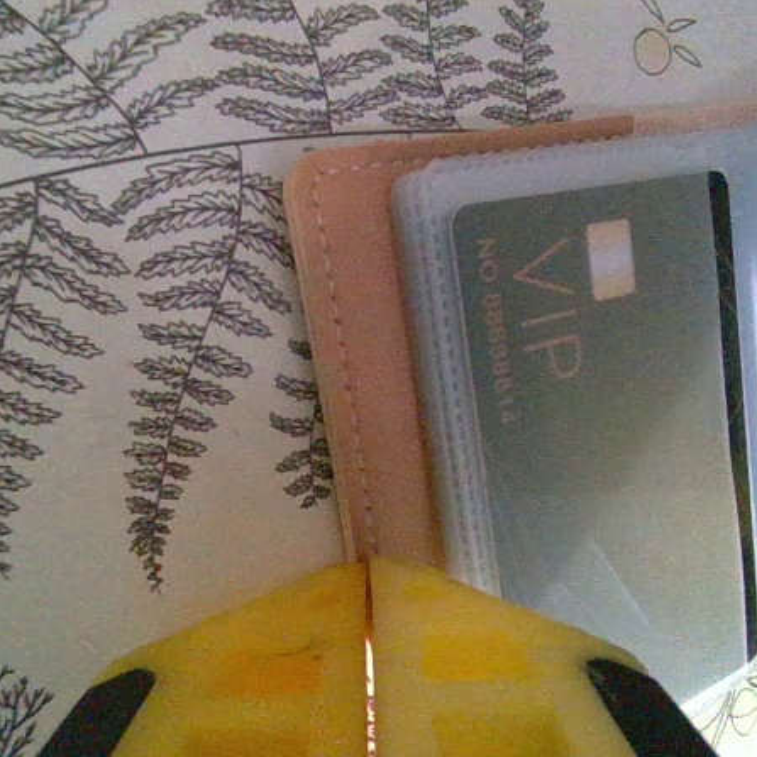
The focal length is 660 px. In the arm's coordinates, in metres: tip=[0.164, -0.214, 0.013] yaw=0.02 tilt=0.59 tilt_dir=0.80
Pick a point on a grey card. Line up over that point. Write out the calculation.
Grey card: at (605, 436)
Going straight down, the gripper lands at: (362, 587)
Gap right in the image: about 0.032 m
Gap up in the image: about 0.021 m
Image right, in the arm's axes = (cos(yaw), sin(yaw)) = (cos(0.02), sin(0.02)) = (1.000, 0.020)
Image up, in the arm's axes = (-sin(yaw), cos(yaw)) = (-0.020, 1.000)
Move = gap right * image right + gap up * image up = 0.032 * (1.000, 0.020) + 0.021 * (-0.020, 1.000) = (0.032, 0.022) m
New position = tip + move = (0.164, -0.214) + (0.032, 0.022) = (0.196, -0.192) m
Length of the move = sqrt(0.032^2 + 0.022^2) = 0.039 m
Already lined up (within 0.02 m)? 0.039 >= 0.02, so no
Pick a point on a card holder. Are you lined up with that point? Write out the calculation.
Card holder: at (348, 385)
Going straight down, the gripper lands at: (362, 587)
Gap right in the image: about -0.003 m
Gap up in the image: about 0.030 m
Image right, in the arm's axes = (cos(yaw), sin(yaw)) = (cos(0.02), sin(0.02)) = (1.000, 0.020)
Image up, in the arm's axes = (-sin(yaw), cos(yaw)) = (-0.020, 1.000)
Move = gap right * image right + gap up * image up = -0.003 * (1.000, 0.020) + 0.030 * (-0.020, 1.000) = (-0.004, 0.030) m
New position = tip + move = (0.164, -0.214) + (-0.004, 0.030) = (0.160, -0.184) m
Length of the move = sqrt((-0.004)^2 + 0.030^2) = 0.030 m
Lined up (within 0.02 m)? 0.030 >= 0.02, so no
